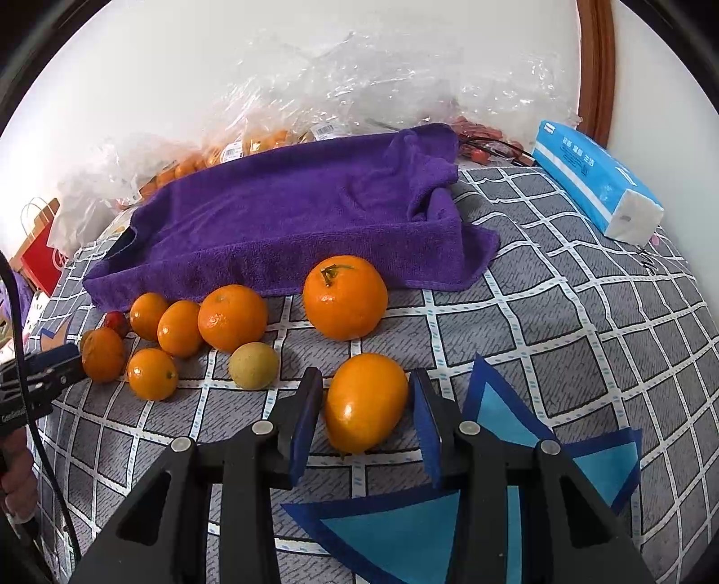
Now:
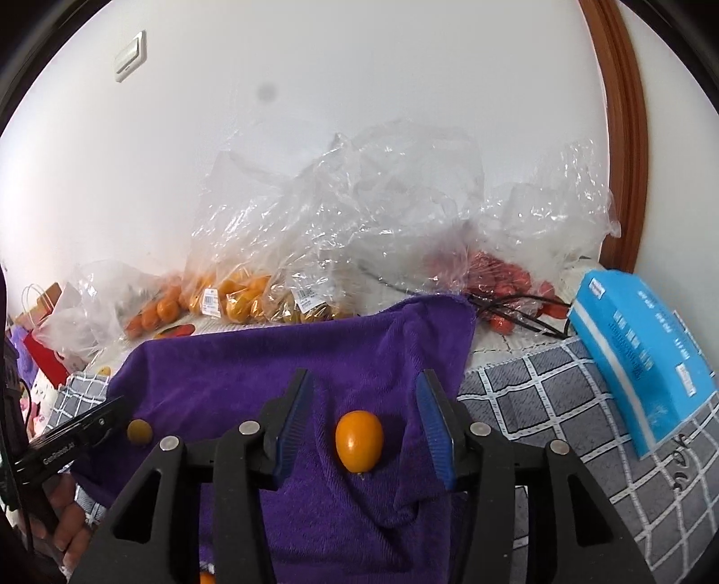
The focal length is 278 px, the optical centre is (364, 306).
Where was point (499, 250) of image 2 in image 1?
[477, 116]
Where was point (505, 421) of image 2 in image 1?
[485, 194]
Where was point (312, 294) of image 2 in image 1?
[328, 131]
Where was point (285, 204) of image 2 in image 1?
[307, 75]
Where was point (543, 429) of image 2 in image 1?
[516, 200]
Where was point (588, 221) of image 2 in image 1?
[551, 107]
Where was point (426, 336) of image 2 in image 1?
[421, 143]
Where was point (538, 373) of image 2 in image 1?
[508, 175]
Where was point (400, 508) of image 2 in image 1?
[412, 215]
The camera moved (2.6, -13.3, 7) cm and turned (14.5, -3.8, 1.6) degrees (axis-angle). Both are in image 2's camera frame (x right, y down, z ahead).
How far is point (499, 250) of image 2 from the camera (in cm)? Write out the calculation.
Match in image 1: (477, 116)
Lens distortion: too large to triangulate
Estimated depth ≈ 29.0 cm
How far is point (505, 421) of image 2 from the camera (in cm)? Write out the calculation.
Match in image 1: (485, 194)
Lens distortion: too large to triangulate
Estimated depth ≈ 16.9 cm
